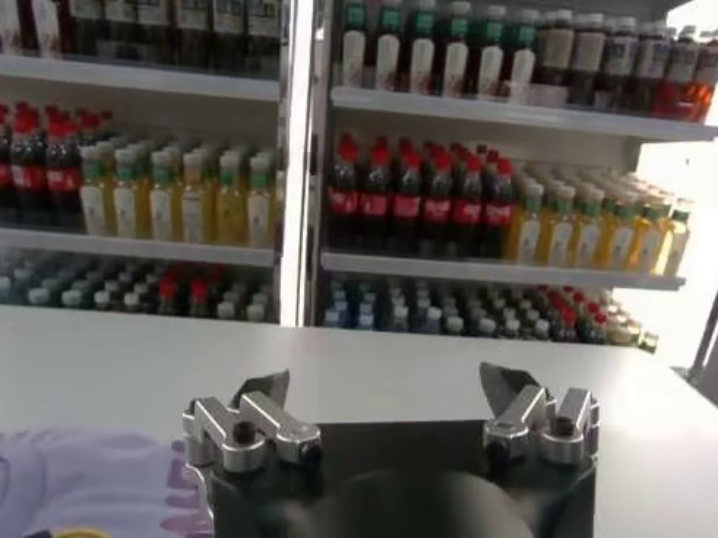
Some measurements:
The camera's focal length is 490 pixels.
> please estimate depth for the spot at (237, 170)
1075 mm
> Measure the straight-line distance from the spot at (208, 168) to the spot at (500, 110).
655 mm
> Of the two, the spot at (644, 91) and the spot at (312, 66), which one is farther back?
the spot at (644, 91)
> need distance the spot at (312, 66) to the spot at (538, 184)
561 mm
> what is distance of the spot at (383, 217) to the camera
1097 mm
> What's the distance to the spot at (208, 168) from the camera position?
1102 mm
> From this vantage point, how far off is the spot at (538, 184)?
1090 mm
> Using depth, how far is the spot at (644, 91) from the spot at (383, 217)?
641 mm
